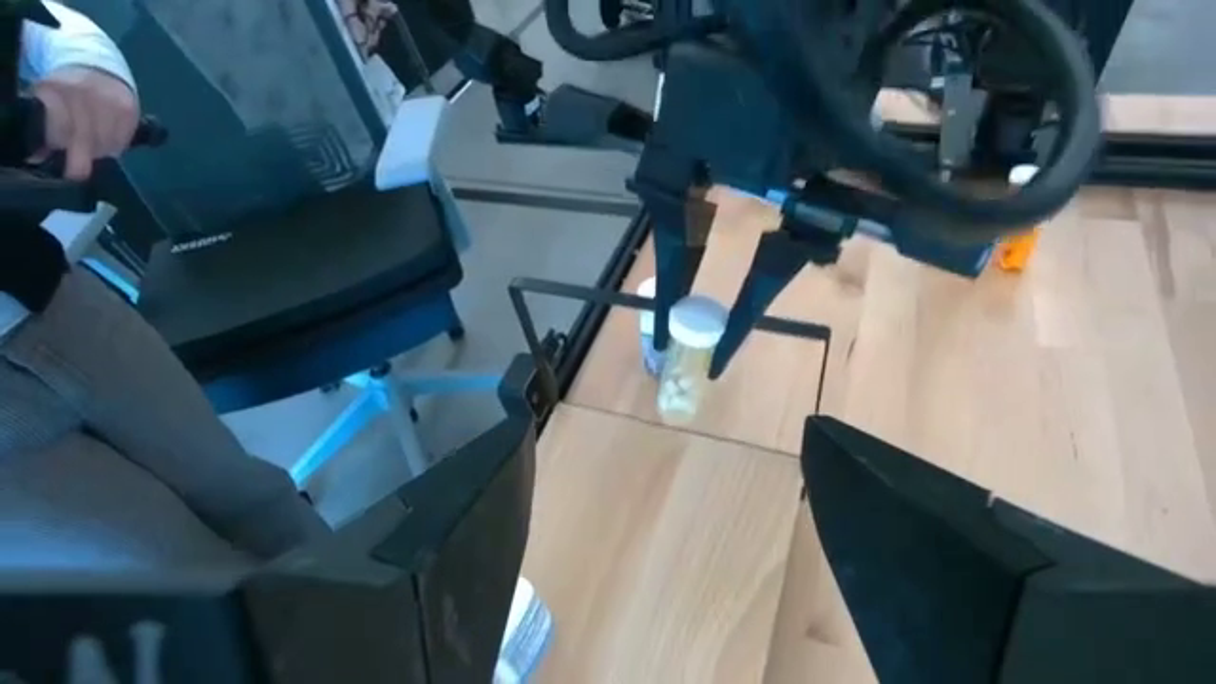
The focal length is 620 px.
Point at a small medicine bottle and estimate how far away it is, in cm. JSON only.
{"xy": [698, 314], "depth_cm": 27.0}
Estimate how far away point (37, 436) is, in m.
0.637
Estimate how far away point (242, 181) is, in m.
1.232
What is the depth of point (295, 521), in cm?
101.9
